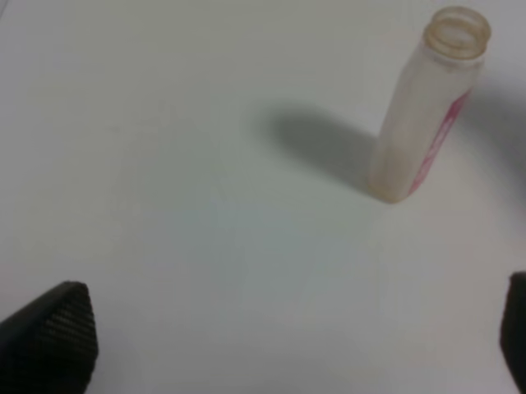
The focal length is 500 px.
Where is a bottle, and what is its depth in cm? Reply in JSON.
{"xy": [439, 75], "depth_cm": 30.4}
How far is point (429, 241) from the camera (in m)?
0.391
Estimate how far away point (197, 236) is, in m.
0.380
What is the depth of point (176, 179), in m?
0.413
